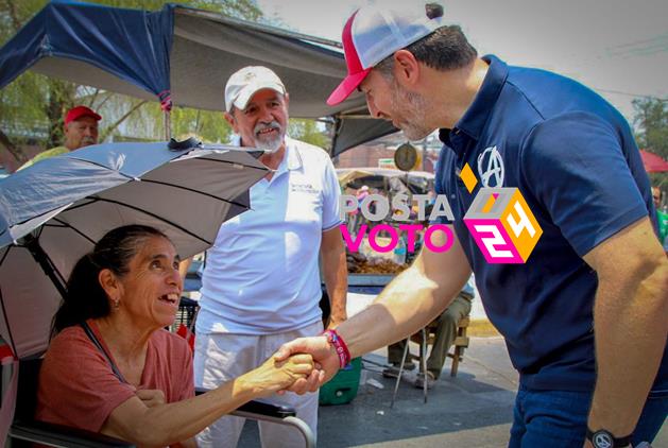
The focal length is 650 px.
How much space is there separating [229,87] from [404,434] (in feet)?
9.78

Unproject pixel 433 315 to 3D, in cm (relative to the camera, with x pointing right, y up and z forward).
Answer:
(34, -31, 220)

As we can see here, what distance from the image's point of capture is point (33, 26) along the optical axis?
470 cm

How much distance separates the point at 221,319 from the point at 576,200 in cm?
193

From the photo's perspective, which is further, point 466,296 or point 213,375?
point 466,296

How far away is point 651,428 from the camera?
5.21 feet

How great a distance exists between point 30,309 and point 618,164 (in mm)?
2017

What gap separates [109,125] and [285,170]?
47.1ft

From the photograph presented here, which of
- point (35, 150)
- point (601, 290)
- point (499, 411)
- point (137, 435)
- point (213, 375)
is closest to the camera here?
point (601, 290)

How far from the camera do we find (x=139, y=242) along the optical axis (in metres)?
2.30

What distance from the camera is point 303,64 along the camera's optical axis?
20.1 ft

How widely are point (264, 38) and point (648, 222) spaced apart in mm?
4844

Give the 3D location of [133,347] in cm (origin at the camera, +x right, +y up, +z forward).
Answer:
(-72, -44, 232)

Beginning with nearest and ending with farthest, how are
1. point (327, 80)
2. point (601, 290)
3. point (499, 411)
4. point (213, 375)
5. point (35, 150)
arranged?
1. point (601, 290)
2. point (213, 375)
3. point (499, 411)
4. point (327, 80)
5. point (35, 150)

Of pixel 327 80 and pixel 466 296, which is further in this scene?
pixel 327 80

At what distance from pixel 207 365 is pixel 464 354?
487 cm

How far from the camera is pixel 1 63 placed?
4855 mm

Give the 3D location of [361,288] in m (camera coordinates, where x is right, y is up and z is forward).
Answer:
(0.24, -0.55, 5.56)

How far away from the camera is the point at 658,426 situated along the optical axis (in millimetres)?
1614

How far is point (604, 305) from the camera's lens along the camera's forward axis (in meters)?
1.30

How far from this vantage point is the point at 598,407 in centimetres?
136

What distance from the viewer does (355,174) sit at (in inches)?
994
